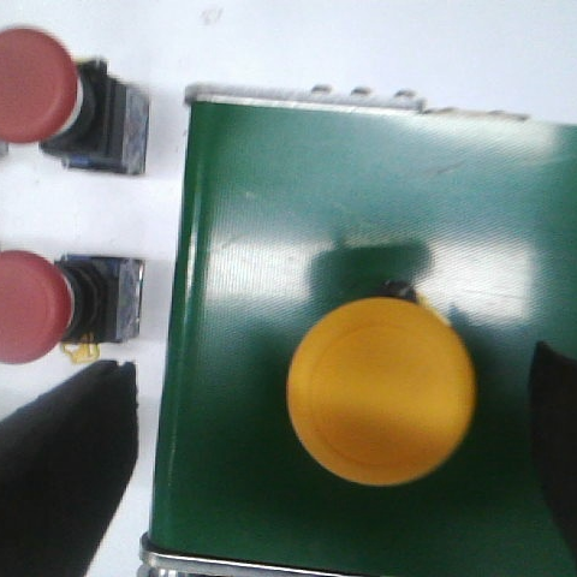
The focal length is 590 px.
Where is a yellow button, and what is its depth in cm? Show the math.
Pixel: (381, 390)
Endpoints: (287, 391), (474, 391)
Size in pixels = 474 - 287 = 187 px
Physical size ≈ 3.9 cm
Distance = focal length × physical size / size in pixels = 590 × 3.9 / 187 = 12.3 cm
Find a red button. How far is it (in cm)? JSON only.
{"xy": [15, 301], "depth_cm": 19.4}
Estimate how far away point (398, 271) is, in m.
0.191
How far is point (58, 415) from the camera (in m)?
0.078
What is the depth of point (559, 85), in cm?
25.0
